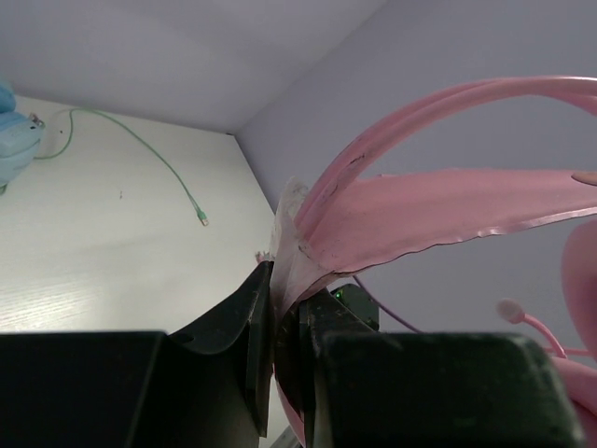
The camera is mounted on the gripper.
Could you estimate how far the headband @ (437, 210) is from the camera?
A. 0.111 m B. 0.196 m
A.
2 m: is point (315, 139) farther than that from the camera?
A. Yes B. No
B.
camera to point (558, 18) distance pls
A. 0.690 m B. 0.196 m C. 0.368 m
A.
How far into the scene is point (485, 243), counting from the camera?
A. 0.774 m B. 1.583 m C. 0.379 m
A.
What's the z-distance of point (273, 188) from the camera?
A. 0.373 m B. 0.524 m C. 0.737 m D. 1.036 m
D.
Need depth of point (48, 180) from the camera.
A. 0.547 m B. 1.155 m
A.
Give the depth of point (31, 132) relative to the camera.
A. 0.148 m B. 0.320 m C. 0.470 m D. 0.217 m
C.
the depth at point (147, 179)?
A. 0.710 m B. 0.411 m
A.
